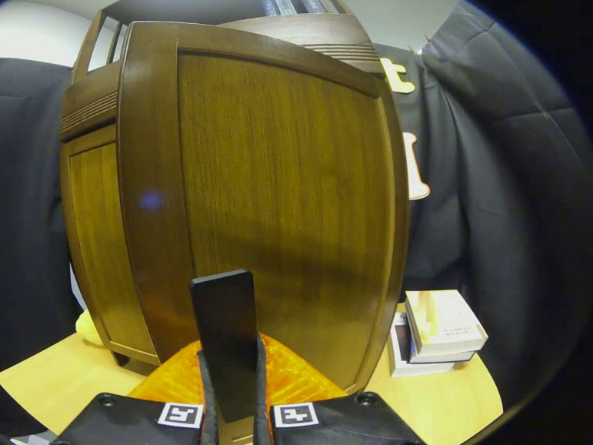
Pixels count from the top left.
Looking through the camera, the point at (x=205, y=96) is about 118 mm away.
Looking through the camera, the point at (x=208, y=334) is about 104 mm away.
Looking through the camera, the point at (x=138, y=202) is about 100 mm away.
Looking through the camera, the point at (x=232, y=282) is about 112 mm away.
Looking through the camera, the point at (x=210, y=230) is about 127 mm away.
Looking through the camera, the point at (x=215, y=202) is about 128 mm away.
